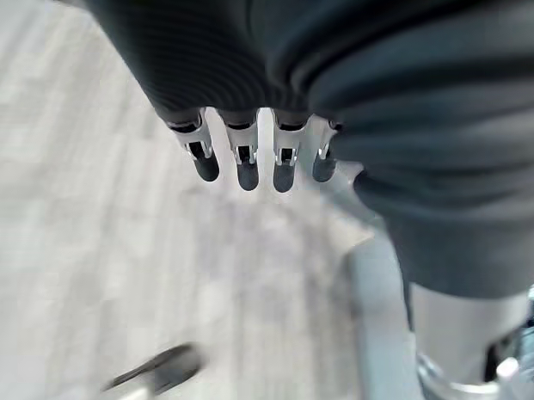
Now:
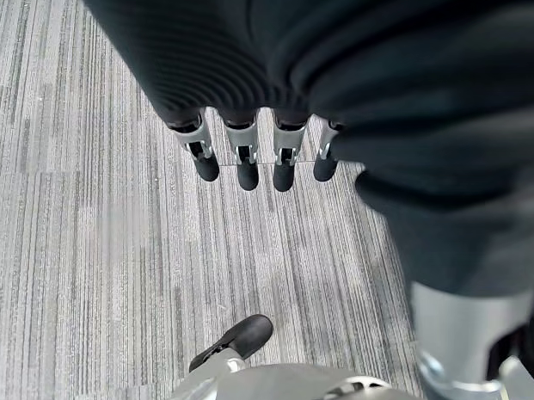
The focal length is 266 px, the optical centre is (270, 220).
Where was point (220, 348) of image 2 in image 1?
[133, 377]
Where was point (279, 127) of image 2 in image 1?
on the gripper
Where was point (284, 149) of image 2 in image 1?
on the gripper
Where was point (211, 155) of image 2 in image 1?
on the gripper
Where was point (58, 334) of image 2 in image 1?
out of view
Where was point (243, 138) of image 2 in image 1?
on the gripper
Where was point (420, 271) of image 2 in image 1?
on the gripper
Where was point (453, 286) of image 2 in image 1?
on the gripper
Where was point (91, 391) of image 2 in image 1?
out of view
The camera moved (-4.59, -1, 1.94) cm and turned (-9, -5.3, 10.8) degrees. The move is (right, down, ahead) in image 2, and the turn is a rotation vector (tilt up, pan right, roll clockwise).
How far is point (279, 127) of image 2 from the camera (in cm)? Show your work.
In image 1: it moves with the camera, so can't triangulate
Depth ≈ 17.2 cm
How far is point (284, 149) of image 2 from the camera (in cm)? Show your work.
In image 1: it moves with the camera, so can't triangulate
Depth ≈ 19.4 cm
